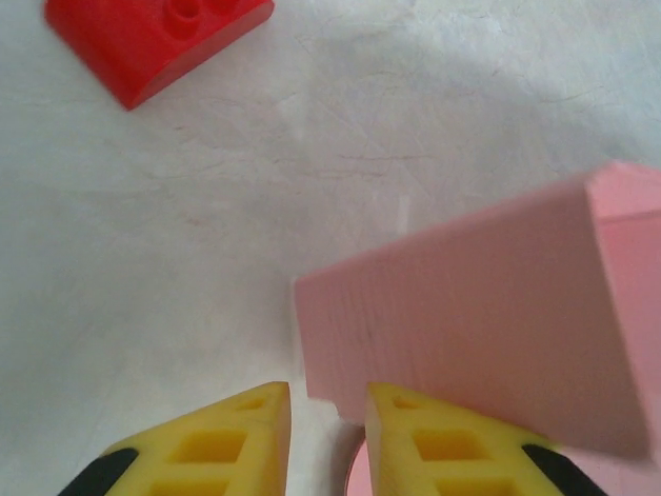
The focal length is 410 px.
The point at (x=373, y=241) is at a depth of 159 mm.
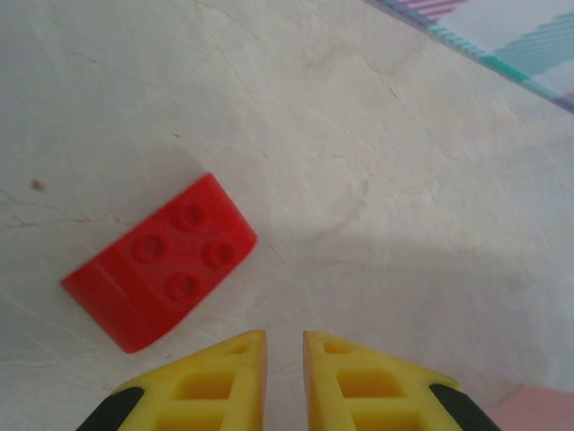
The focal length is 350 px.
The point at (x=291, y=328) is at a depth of 154 mm.
